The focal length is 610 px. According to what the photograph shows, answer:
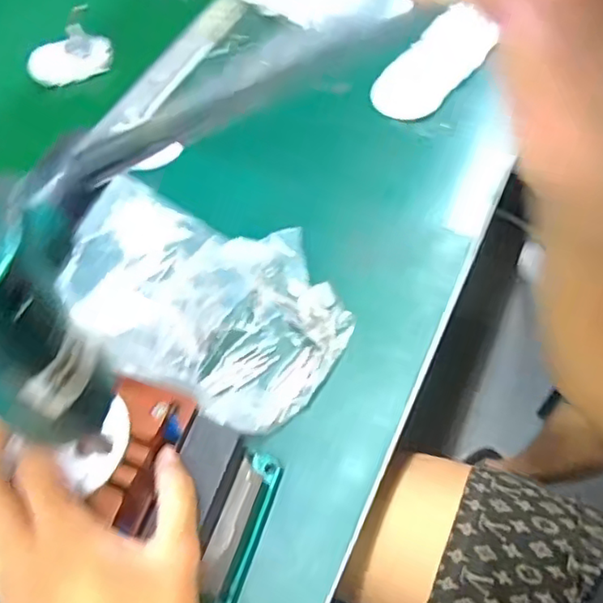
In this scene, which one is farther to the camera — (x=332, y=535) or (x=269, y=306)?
(x=269, y=306)

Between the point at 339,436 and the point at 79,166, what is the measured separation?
263 mm

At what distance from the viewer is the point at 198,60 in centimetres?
65.5

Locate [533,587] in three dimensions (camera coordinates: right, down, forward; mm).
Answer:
(173, 213, 456)

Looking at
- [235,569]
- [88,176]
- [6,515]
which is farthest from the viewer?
[235,569]

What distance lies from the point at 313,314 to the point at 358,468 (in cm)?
11.3

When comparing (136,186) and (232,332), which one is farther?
(136,186)

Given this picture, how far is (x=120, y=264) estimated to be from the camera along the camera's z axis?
1.639ft

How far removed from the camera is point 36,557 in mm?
279

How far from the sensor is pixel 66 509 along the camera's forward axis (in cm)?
28.5

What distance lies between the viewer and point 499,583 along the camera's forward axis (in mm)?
458

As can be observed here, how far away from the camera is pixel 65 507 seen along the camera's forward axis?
28.5cm

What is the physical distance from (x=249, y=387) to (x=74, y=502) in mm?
164

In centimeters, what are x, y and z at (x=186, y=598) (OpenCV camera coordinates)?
(-5.4, 14.0, 28.8)

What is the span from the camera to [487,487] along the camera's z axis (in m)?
0.50

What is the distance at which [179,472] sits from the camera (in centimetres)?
32.4

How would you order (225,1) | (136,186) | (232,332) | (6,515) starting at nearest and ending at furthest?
(6,515)
(232,332)
(136,186)
(225,1)

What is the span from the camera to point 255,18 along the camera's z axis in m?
0.67

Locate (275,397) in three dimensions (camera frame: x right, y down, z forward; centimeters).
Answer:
(-1.8, 6.7, 42.7)

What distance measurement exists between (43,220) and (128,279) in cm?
28.1

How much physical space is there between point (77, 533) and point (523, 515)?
0.35 m

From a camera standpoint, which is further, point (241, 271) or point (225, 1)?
point (225, 1)

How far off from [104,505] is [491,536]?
0.31 m
